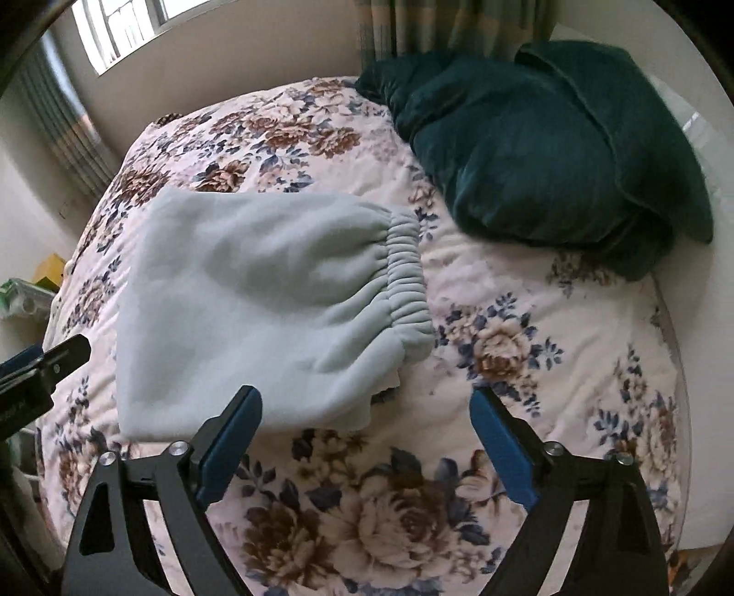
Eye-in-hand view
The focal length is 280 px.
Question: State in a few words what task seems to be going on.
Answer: Folding a garment

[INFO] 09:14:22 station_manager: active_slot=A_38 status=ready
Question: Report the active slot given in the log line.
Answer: The active slot is A_38.

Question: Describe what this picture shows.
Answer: A gripper is held over a bed with a floral cover, on which lie a pale grey-green garment with a gathered waistband and a bundled dark green fabric item.

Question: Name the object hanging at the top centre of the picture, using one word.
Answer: Curtain

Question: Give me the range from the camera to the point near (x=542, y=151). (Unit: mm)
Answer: 400

